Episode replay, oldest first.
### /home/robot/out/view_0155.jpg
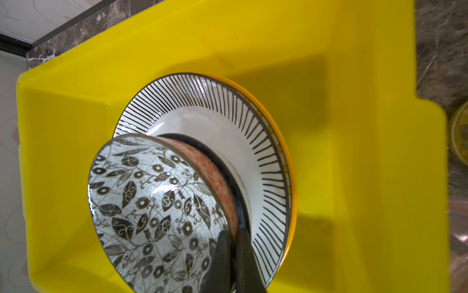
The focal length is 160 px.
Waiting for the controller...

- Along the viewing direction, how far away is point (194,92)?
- 147 millimetres
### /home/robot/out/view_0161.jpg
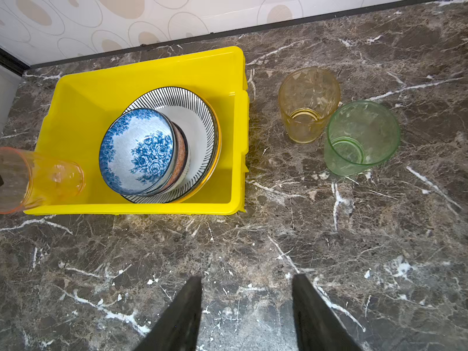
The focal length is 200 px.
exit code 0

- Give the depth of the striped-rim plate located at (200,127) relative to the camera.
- 355 millimetres
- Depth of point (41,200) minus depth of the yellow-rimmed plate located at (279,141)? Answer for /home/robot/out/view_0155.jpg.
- 93 millimetres
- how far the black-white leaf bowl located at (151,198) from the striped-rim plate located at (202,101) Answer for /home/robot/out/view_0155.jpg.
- 92 millimetres
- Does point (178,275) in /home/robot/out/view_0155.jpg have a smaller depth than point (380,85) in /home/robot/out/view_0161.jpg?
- yes
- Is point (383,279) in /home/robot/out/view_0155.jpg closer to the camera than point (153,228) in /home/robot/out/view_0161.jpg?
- yes
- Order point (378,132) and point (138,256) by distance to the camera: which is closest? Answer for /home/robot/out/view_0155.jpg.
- point (378,132)
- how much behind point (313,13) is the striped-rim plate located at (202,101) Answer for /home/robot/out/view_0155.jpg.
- 50 millimetres
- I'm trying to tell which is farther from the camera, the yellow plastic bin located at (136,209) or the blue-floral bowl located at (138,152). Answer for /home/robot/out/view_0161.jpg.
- the blue-floral bowl
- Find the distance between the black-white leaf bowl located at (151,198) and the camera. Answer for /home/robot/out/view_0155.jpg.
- 145 millimetres
